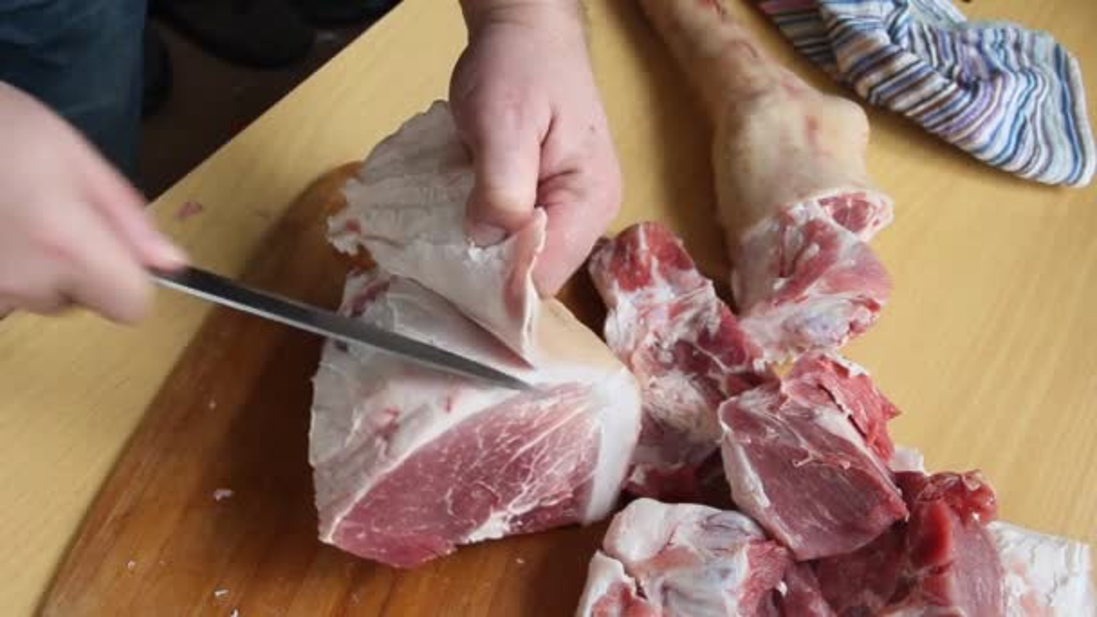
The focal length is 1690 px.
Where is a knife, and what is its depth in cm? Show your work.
Pixel: (327, 322)
Endpoints: (154, 271), (525, 386)
Span in the image = √((525 - 154)² + (386 - 271)²) = 388 px
Real span ≈ 17.1 cm
Distance = focal length · real span / span in the image = 1690 · 17.1 / 388 = 74.5 cm
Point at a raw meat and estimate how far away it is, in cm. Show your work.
Pixel: (441, 423)
Endpoints: (408, 123), (488, 538)
Span in the image = √((488 - 408)² + (538 - 123)²) = 423 px
Real span ≈ 19.9 cm
Distance = focal length · real span / span in the image = 1690 · 19.9 / 423 = 79.5 cm
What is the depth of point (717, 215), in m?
0.95
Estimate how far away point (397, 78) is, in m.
0.98
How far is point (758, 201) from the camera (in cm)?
90.3
